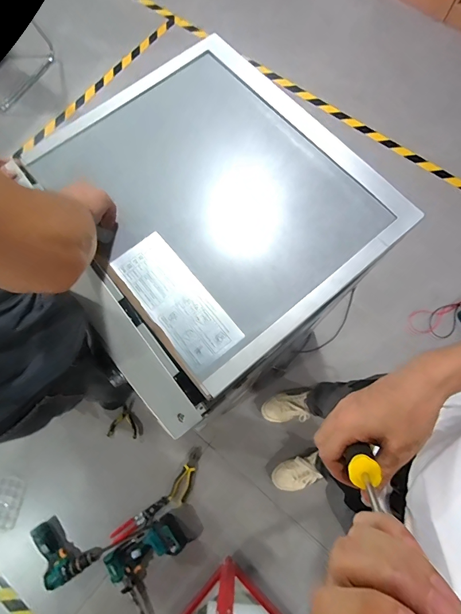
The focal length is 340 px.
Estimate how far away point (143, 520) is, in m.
1.153
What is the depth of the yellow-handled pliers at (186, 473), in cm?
127.1
